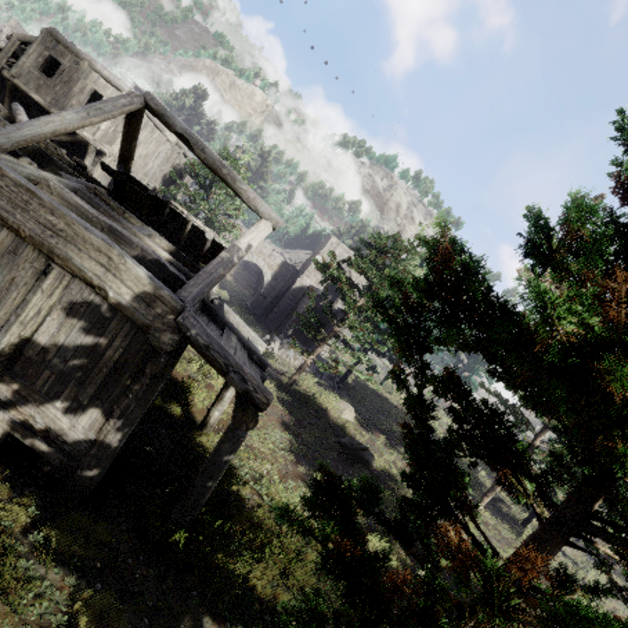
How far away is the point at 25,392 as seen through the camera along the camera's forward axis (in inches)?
307

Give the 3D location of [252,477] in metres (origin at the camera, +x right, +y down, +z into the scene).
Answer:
(-1.80, 4.72, 12.70)

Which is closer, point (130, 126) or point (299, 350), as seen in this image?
point (130, 126)

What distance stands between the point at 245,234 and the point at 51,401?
5.91m

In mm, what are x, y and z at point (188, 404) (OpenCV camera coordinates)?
(-4031, 2894, 14022)

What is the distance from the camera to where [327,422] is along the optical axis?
2039 cm

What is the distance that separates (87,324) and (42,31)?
20383 millimetres

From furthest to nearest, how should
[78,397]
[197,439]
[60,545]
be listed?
[197,439], [78,397], [60,545]

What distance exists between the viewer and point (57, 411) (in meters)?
7.91

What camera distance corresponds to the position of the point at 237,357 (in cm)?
925

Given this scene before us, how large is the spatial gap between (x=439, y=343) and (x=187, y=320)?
14.5 feet

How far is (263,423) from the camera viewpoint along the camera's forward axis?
16.4m

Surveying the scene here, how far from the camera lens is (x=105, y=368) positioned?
7.95 m

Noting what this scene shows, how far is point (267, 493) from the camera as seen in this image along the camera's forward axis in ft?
41.1

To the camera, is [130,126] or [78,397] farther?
[130,126]

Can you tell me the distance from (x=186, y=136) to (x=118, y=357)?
6.97 metres

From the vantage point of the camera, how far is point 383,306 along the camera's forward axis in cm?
564

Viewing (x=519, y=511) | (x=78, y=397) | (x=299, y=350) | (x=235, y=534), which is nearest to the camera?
(x=78, y=397)

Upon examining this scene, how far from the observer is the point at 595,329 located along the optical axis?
290 cm

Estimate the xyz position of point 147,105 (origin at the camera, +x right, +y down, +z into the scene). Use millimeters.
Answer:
(-4575, -5680, 11913)

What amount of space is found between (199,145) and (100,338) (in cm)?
657

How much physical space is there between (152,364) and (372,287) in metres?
12.5
